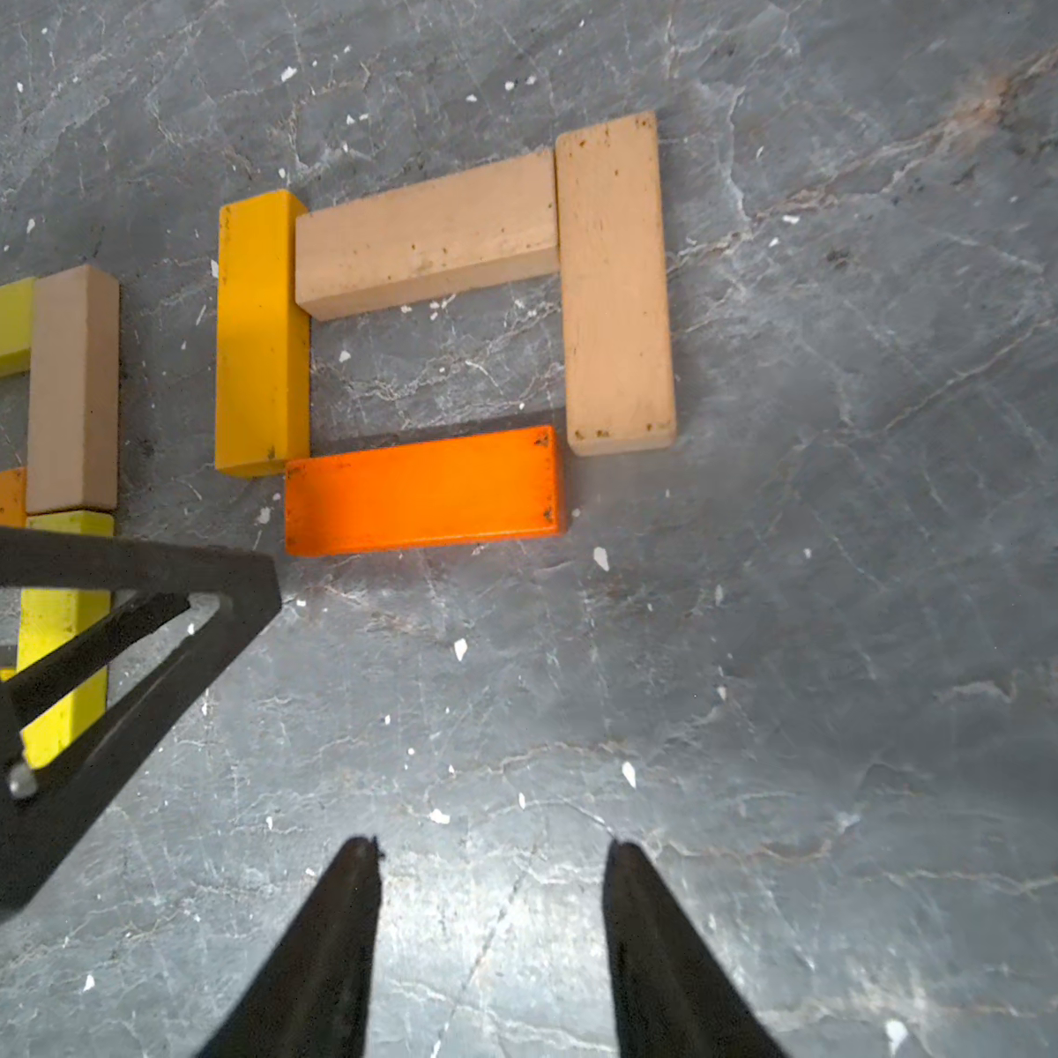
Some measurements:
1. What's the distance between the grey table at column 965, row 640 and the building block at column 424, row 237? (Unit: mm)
Approximately 184 mm.
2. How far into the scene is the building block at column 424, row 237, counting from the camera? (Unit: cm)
About 18.8 cm from the camera.
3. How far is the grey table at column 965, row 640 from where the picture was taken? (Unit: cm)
14.7 cm or so.
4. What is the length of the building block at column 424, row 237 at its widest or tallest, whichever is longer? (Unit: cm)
It's about 8.9 cm long.
